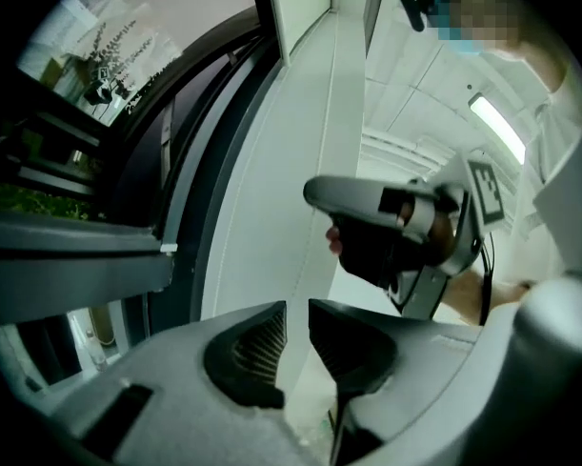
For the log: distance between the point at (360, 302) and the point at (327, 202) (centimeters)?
194.8 centimeters
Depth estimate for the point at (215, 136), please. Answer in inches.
8.7 inches
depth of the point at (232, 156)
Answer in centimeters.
23.6 centimeters
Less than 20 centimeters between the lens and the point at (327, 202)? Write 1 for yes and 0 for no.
1
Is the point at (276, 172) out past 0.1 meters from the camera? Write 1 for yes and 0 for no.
1
